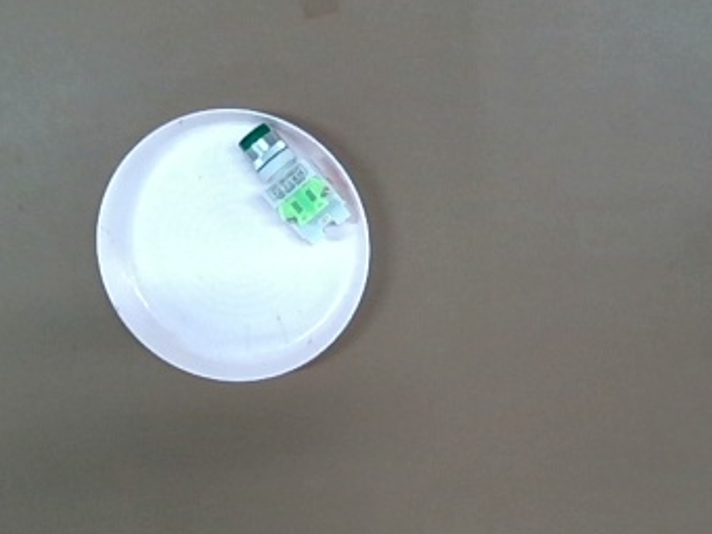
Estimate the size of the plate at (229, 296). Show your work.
Physical size ≈ 18.6 cm
Opposite edges: (97, 245), (369, 245)
Apparent size = 369 − 97 = 272 px
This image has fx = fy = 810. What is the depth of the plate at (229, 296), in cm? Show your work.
Distance = focal length × physical size / apparent size = 810 × 18.6 / 272 = 55.4 cm
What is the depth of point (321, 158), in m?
0.533
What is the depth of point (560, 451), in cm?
57.2
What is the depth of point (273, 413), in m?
0.578
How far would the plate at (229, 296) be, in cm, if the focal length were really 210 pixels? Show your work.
Distance = focal length × physical size / apparent size = 210 × 18.6 / 272 = 14.4 cm
